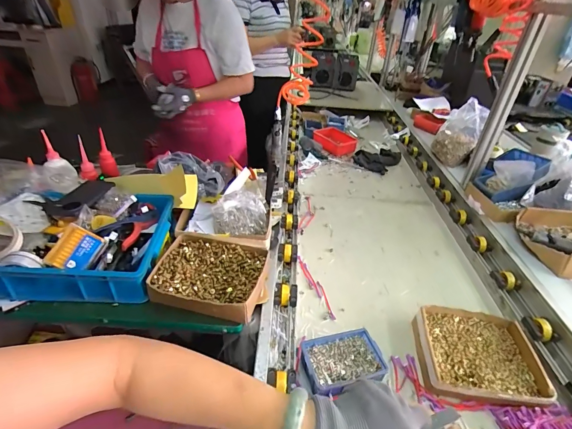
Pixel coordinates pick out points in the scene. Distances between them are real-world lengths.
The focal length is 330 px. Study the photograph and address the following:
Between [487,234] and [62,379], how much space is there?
1054mm

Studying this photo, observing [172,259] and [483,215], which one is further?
[483,215]

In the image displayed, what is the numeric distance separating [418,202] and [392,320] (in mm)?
589

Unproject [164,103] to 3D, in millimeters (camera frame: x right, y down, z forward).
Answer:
(-419, -382, 1140)

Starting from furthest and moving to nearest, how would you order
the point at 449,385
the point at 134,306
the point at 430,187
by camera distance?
1. the point at 430,187
2. the point at 134,306
3. the point at 449,385

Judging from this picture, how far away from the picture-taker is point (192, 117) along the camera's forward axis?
4.296 ft

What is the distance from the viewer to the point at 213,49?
1141 mm

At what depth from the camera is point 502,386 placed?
0.61 meters

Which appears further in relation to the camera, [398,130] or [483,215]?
[398,130]

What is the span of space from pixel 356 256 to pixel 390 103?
154.8 cm

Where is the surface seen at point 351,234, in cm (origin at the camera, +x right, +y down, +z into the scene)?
(20.2, 6.1, 102.3)

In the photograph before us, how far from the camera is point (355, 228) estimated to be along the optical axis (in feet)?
3.44

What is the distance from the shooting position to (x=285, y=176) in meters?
1.21

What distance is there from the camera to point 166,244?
74.8cm

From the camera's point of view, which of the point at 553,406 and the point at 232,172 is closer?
the point at 553,406

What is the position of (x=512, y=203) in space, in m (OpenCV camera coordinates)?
(0.708, -0.034, 1.035)

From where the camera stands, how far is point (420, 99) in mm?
1782

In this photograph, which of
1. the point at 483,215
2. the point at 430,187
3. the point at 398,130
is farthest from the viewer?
the point at 398,130

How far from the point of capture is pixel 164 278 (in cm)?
65.6

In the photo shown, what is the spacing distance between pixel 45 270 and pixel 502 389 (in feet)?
2.84

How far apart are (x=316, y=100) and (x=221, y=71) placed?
0.95m

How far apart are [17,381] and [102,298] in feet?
1.42

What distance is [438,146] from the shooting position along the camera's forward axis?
4.349ft
